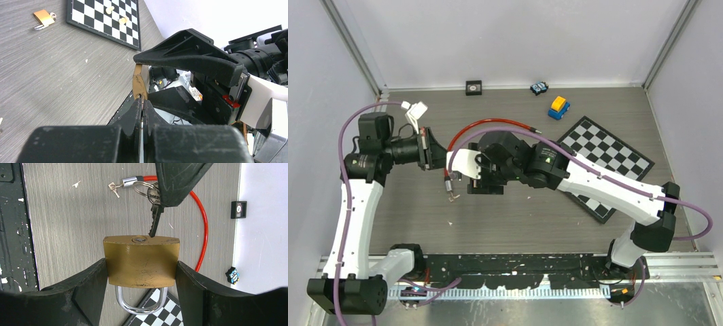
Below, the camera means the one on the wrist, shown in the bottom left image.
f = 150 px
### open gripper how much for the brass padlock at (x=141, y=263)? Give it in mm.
About 65 mm

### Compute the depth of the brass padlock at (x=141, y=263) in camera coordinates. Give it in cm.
About 13.0 cm

